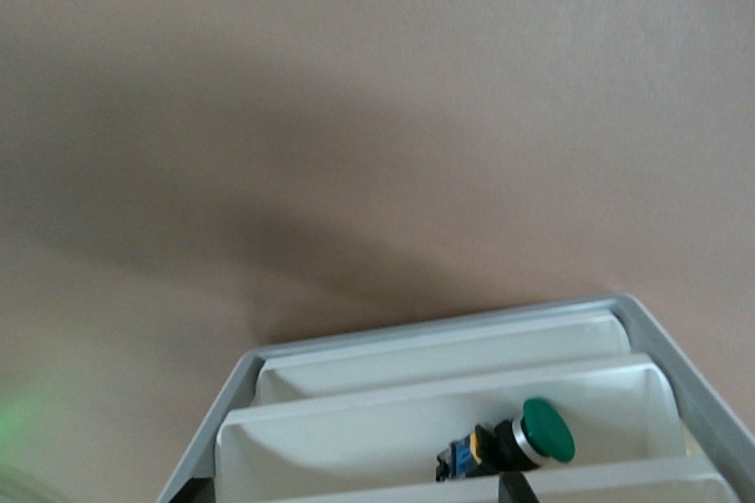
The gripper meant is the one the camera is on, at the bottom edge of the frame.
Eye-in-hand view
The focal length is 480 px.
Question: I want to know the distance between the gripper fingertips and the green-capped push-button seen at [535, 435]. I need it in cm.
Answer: My estimate: 12.8 centimeters.

